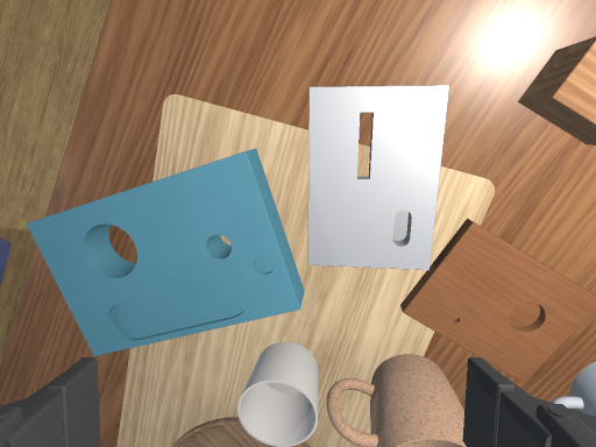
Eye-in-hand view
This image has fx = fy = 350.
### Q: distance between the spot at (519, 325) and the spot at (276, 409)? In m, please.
~0.240 meters.

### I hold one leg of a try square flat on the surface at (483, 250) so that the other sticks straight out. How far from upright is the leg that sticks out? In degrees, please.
~0°.

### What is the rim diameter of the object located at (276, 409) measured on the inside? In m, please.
~0.066 meters.

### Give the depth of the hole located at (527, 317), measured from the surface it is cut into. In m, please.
~0.009 meters.

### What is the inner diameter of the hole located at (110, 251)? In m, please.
~0.050 meters.

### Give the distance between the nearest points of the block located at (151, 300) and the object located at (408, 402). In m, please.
~0.077 meters.

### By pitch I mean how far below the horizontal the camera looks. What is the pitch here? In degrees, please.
~73°.

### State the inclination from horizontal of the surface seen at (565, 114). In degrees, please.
~90°.

